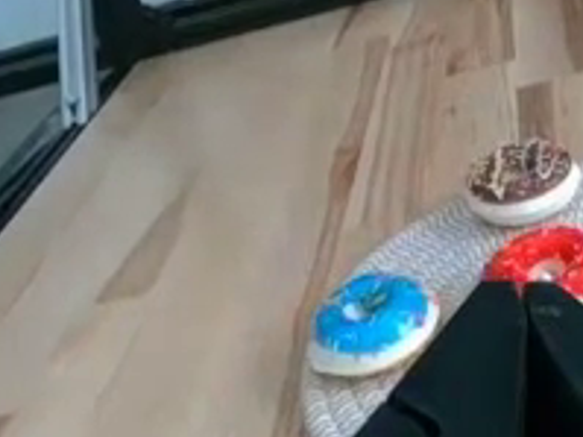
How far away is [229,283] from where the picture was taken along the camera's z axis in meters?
0.450

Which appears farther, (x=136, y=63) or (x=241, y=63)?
(x=136, y=63)

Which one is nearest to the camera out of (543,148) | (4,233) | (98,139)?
(543,148)

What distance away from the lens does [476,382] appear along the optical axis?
77 mm

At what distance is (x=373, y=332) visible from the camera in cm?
33.8

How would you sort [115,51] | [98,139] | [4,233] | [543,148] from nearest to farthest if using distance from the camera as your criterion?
1. [543,148]
2. [4,233]
3. [98,139]
4. [115,51]

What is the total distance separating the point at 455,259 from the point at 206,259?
0.469 feet

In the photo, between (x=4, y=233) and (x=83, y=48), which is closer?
(x=4, y=233)

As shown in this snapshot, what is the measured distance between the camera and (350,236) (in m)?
0.447

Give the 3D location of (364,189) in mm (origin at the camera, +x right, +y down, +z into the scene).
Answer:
(38, -15, 482)

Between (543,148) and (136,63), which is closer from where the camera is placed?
(543,148)

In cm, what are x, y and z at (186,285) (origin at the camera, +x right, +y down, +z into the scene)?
(-4.7, 3.1, 46.3)

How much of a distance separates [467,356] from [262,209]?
42.2cm

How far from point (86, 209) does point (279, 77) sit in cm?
16.2

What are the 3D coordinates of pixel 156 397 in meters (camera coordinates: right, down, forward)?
(-0.051, 0.069, 0.391)

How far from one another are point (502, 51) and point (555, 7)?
5.8 centimetres

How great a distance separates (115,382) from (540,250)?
18.7 cm

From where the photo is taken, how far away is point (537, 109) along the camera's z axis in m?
0.485

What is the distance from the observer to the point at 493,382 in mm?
77

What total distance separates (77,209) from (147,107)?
0.134 m

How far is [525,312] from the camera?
0.093 m

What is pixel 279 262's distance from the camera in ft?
1.475

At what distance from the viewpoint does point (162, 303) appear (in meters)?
0.457
